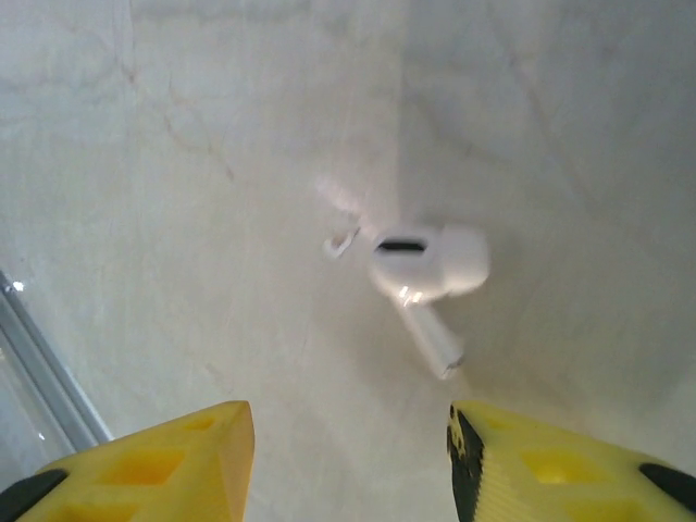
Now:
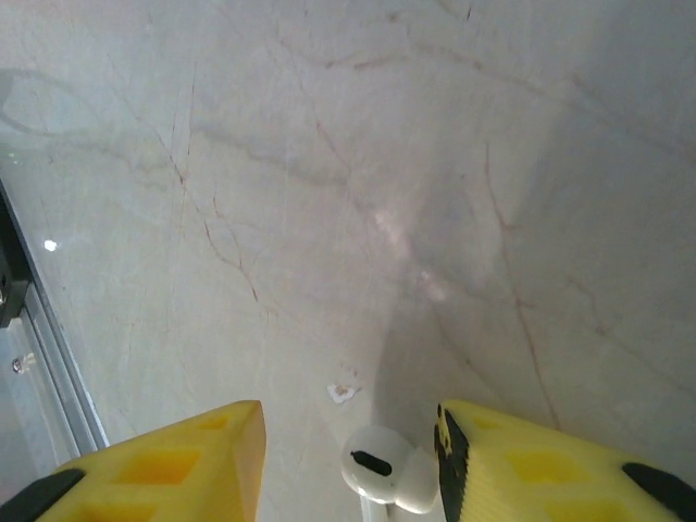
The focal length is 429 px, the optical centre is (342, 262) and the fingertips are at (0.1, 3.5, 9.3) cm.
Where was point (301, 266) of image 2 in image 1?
[276, 119]
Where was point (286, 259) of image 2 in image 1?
[258, 118]
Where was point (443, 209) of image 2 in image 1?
out of view
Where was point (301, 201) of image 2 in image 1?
[264, 46]
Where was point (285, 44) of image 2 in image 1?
out of view
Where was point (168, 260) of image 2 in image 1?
[130, 177]
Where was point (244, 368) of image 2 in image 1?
[230, 264]
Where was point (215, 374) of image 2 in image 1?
[200, 284]
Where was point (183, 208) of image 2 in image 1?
[138, 110]
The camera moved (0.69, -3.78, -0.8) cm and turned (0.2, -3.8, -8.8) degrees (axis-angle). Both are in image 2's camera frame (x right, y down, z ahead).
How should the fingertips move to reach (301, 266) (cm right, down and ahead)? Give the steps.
Match in image 1: (276, 119)
Lens distortion: small
Corrected for the turn = (276, 119) rotated by (-0.2, 3.8, 8.8) degrees = (327, 115)
Parallax in y = 115 − 266 = -151 px
Pixels from centre = 115 − 262 = -147 px
Depth = (focal length × move down − pixels from centre × move ahead) ÷ parallax = (429 × (-3.78) − (-147) × (-0.8)) ÷ (-151) = (-1621.62 − 117.6) ÷ (-151) = -1739.22 ÷ (-151) = 11.5 cm
Right of the camera = (x − centre x) × depth ÷ focal length = (301 − 342) × 11.5 ÷ 429 = -1.1 cm
Down from the camera = (y − centre y) × depth ÷ focal length = (266 − 262) × 11.5 ÷ 429 = 0.1 cm
Offset = (right, down, depth) − fingertips = (-1.1, 0.1, 11.5) − (0.1, 3.5, 9.3) = (-1.2, -3.4, 2.2) cm
Between the fingers? no
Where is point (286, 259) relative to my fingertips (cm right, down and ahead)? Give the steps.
Match in image 1: (258, 118)
Lens distortion: small
Corrected for the turn = (258, 118) rotated by (-0.2, 3.8, 8.8) degrees = (310, 112)
Parallax in y = 112 − 259 = -147 px
Pixels from centre = 112 − 262 = -150 px
Depth = (focal length × move down − pixels from centre × move ahead) ÷ parallax = (429 × (-3.78) − (-150) × (-0.8)) ÷ (-147) = (-1621.62 − 120) ÷ (-147) = -1741.62 ÷ (-147) = 11.8 cm
Right of the camera = (x − centre x) × depth ÷ focal length = (286 − 342) × 11.8 ÷ 429 = -1.5 cm
Down from the camera = (y − centre y) × depth ÷ focal length = (259 − 262) × 11.8 ÷ 429 = -0.1 cm
Offset = (right, down, depth) − fingertips = (-1.5, -0.1, 11.8) − (0.1, 3.5, 9.3) = (-1.6, -3.6, 2.5) cm
Between the fingers? no
